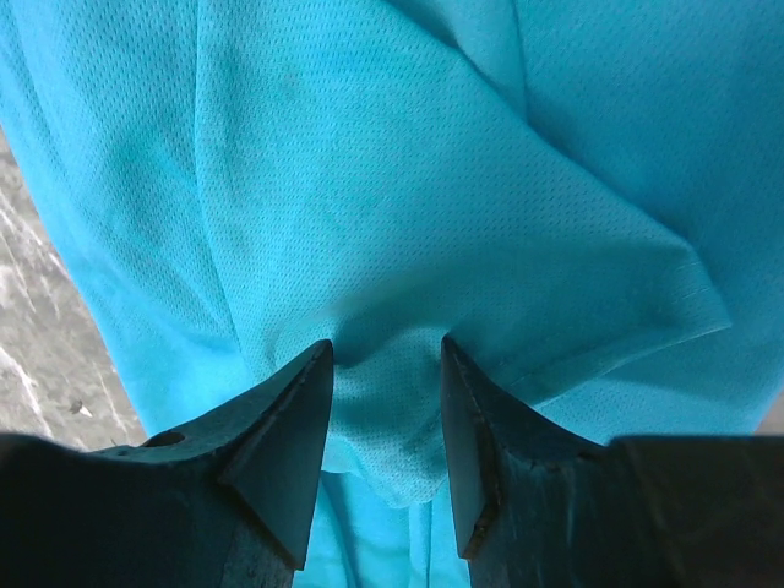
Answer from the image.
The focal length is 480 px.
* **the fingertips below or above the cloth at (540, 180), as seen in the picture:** Below.
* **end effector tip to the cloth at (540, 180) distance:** 70 millimetres.
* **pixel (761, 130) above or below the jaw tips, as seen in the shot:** Above.
